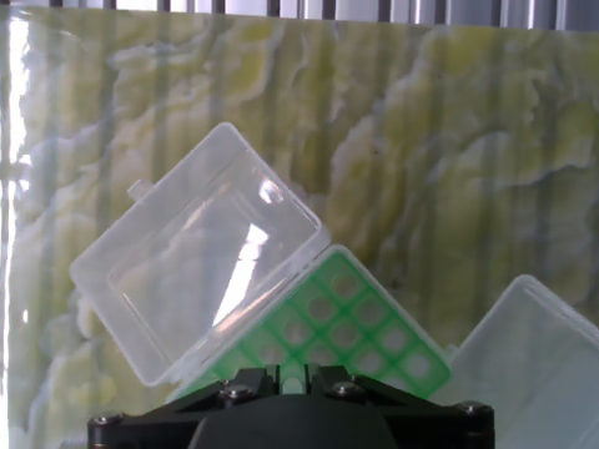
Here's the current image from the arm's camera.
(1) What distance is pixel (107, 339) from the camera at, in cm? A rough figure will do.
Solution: Roughly 42 cm from the viewpoint.
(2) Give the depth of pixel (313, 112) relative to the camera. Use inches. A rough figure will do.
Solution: Approximately 16 in.
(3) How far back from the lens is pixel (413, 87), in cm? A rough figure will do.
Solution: Somewhere near 40 cm.
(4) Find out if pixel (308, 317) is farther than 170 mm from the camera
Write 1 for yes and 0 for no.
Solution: 1
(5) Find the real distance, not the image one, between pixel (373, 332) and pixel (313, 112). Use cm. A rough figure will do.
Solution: Looks like 19 cm.
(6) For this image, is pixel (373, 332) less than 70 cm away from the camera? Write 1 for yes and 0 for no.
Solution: 1
